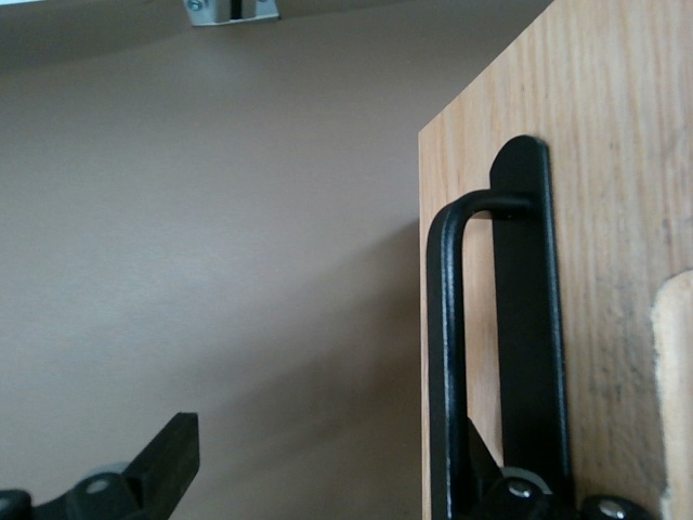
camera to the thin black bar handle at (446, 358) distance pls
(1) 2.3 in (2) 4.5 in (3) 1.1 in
(2)

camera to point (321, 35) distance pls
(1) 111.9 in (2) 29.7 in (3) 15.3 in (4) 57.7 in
(3)

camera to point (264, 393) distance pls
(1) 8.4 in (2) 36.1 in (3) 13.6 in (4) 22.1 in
(3)

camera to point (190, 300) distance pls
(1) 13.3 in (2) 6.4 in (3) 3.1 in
(1)

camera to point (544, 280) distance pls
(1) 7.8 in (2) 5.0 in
(2)

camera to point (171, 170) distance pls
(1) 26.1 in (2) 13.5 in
(2)

